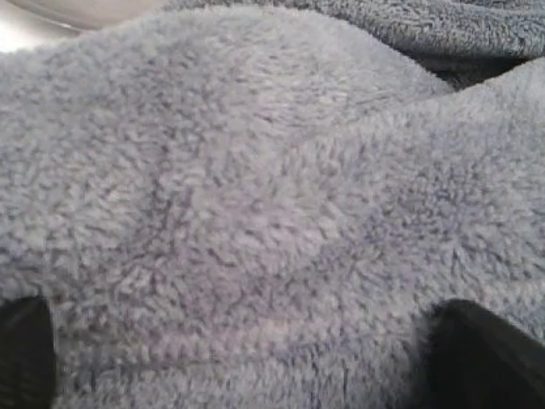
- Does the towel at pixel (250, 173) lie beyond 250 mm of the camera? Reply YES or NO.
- NO
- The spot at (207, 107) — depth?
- approximately 11.5 cm
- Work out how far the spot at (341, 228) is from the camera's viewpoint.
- approximately 11.2 cm
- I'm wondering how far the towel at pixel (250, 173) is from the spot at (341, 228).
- approximately 1.8 cm
